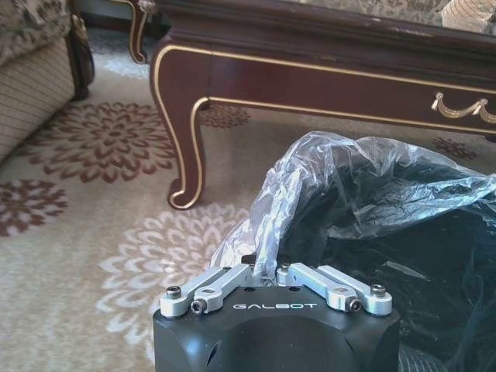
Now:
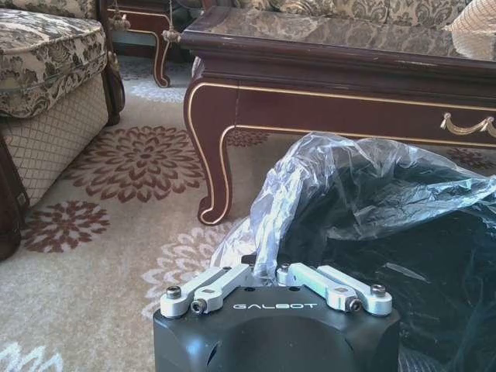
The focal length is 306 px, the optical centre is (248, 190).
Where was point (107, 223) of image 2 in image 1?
[64, 205]
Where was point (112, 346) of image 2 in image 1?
[58, 345]
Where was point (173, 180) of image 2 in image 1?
[143, 160]
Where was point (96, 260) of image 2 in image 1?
[48, 245]
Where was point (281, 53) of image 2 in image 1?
[261, 12]
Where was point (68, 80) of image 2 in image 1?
[18, 40]
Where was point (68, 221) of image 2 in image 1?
[19, 201]
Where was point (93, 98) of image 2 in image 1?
[54, 66]
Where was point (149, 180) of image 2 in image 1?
[116, 159]
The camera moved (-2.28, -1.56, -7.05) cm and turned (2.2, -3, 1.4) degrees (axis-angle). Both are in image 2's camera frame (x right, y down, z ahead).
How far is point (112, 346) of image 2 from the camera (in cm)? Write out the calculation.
In image 1: (58, 345)
Lens distortion: small
Corrected for the turn = (58, 345) rotated by (-2.2, 3, -1.4) degrees = (80, 359)
Shift in x = 80 - 112 = -32 px
Pixels from centre = 80 - 248 = -168 px
Depth = (focal length * move right - pixels from centre * move ahead) / shift = (306 * (-2.28) - (-168) * (-7.05)) / (-32) = (-697.68 - 1184.4) / (-32) = -1882.08 / (-32) = 58.8 cm
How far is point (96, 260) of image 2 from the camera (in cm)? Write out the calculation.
In image 1: (48, 245)
Lens distortion: small
Corrected for the turn = (48, 245) rotated by (-2.2, 3, -1.4) degrees = (70, 260)
Shift in x = 70 - 96 = -26 px
Pixels from centre = 70 - 248 = -178 px
Depth = (focal length * move right - pixels from centre * move ahead) / shift = (306 * (-2.28) - (-178) * (-7.05)) / (-26) = (-697.68 - 1254.9) / (-26) = -1952.58 / (-26) = 75.1 cm
